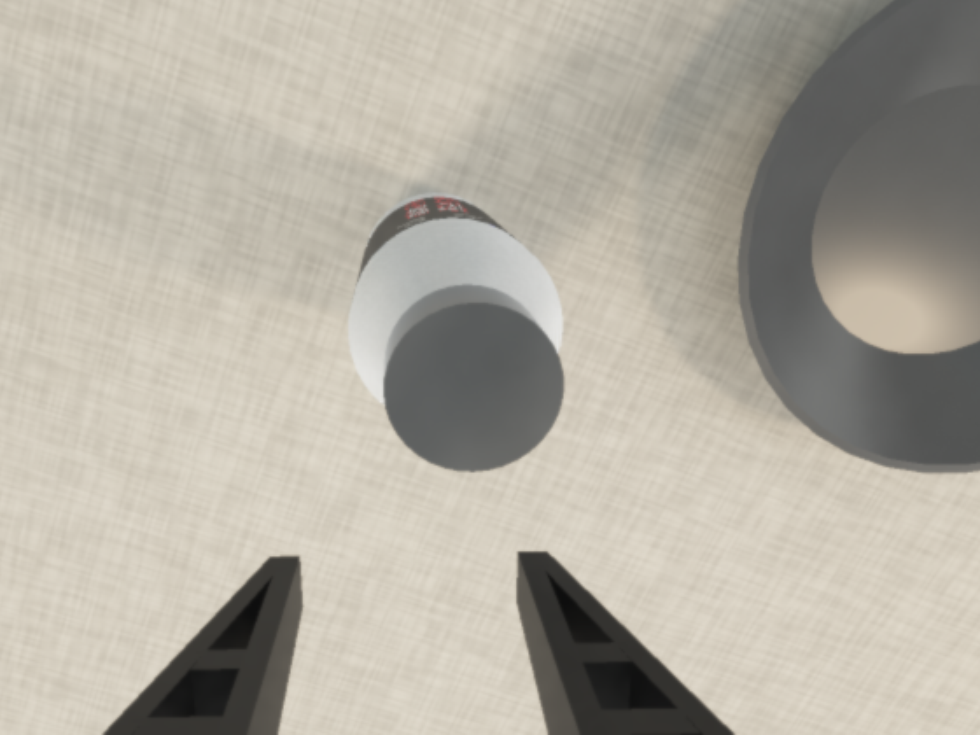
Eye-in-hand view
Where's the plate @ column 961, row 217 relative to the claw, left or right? right
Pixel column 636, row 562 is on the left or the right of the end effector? right
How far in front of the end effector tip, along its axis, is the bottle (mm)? approx. 5mm
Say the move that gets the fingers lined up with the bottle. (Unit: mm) 8mm to the right, then 41mm up
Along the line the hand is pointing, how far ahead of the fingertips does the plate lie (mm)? approx. 112mm
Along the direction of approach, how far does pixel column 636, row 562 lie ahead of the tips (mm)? approx. 120mm
